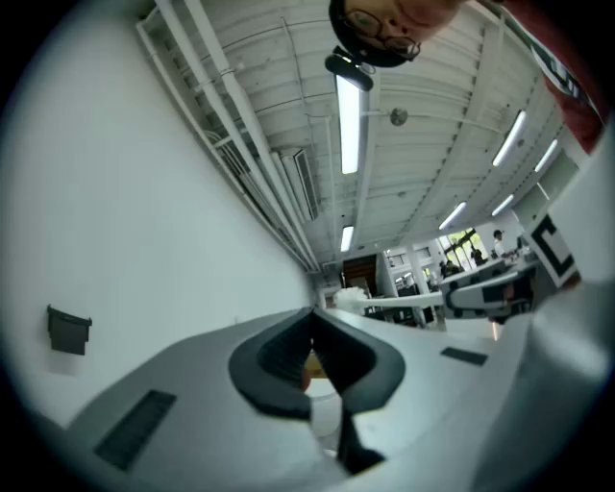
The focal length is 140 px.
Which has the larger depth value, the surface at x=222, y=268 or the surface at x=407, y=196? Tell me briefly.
The more distant is the surface at x=407, y=196.

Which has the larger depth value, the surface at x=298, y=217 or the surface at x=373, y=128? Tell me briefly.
The more distant is the surface at x=298, y=217.

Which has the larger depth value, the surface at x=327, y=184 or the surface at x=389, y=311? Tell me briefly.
The more distant is the surface at x=389, y=311.

